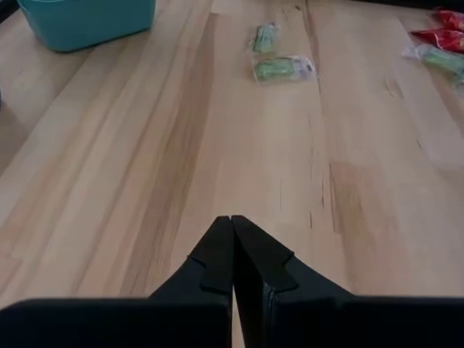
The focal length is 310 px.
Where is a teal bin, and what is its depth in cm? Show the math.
Location: (73, 24)
Endpoints: (30, 26), (150, 26)
Span in pixels = 150 - 30 = 120 px
Real span: about 13.2 cm
Distance from the camera = focal length * real span / span in pixels = 310 * 13.2 / 120 = 34.1 cm
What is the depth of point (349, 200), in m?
0.240
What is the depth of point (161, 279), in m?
0.192
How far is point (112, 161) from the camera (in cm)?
25.0
